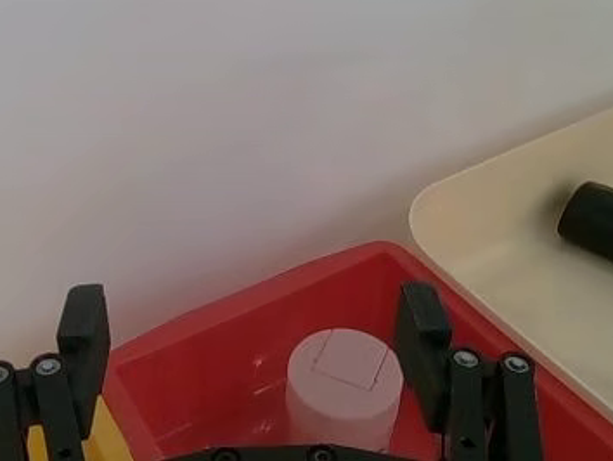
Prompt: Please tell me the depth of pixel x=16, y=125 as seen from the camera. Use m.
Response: The distance between the lens and pixel x=16, y=125 is 0.271 metres.

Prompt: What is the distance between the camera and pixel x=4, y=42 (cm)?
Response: The range from the camera to pixel x=4, y=42 is 25.2 centimetres.

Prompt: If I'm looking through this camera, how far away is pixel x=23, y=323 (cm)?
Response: The camera sees pixel x=23, y=323 at a depth of 31.9 centimetres.

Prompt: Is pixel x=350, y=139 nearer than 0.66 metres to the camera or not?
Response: yes

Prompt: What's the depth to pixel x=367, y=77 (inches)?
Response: Pixel x=367, y=77 sits 15.0 inches from the camera.

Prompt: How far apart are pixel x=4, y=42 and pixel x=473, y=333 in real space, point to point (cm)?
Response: Going straight from pixel x=4, y=42 to pixel x=473, y=333 covers 25.0 centimetres.

